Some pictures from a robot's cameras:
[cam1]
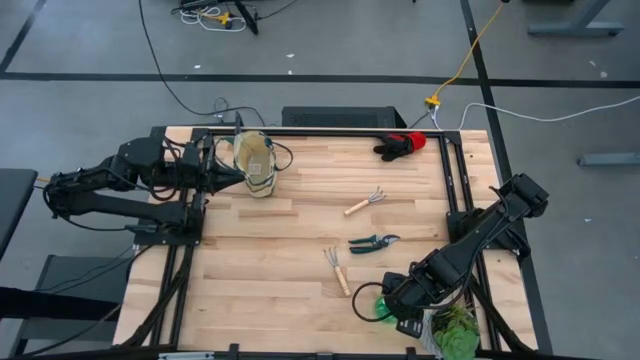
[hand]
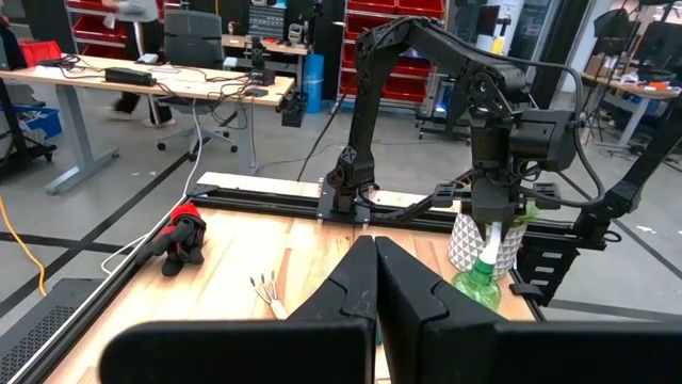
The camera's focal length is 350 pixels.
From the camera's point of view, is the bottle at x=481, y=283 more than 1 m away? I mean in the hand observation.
no
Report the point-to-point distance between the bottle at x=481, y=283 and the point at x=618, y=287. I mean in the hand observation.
2.10 m
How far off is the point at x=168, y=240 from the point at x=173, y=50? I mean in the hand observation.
2.94 m
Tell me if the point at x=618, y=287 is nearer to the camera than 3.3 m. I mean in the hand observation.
yes
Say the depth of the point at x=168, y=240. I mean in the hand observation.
0.62 m
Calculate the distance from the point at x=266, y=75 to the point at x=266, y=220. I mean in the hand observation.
1.78 m
